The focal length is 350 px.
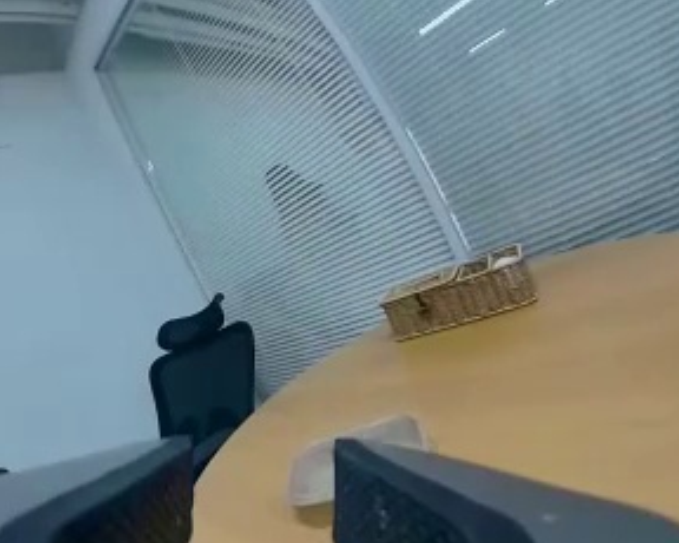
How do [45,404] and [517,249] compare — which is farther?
[45,404]

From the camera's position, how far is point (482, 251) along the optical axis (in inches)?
39.26

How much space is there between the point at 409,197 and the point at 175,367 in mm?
1092

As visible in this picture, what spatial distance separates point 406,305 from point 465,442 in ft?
1.313

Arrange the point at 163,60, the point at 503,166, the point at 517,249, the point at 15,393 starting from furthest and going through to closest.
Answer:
the point at 163,60
the point at 15,393
the point at 503,166
the point at 517,249

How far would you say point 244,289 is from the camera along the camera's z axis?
1494 mm

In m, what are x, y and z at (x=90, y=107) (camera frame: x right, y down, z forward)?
(-1.356, -0.943, 1.565)

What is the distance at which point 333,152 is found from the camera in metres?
1.103

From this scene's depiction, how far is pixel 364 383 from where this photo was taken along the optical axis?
0.711 m

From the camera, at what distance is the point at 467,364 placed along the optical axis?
599 millimetres

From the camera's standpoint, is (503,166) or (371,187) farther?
(371,187)

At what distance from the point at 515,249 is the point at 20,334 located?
173.6cm

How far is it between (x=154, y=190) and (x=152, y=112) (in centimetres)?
38.4

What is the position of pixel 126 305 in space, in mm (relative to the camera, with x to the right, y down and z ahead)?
(-985, 169, 1460)

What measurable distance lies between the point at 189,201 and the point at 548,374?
1469 mm

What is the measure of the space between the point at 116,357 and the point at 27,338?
0.404 m

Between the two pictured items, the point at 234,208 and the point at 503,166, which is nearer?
the point at 503,166

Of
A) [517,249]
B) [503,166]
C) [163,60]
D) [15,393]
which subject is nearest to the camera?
[517,249]

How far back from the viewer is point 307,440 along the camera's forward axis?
0.587 m

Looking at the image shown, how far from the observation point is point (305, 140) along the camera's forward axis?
113.0 centimetres

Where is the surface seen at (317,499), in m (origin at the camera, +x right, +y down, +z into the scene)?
(-0.016, 0.267, 0.382)

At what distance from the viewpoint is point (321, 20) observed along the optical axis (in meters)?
0.945

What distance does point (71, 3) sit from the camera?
4.311 feet
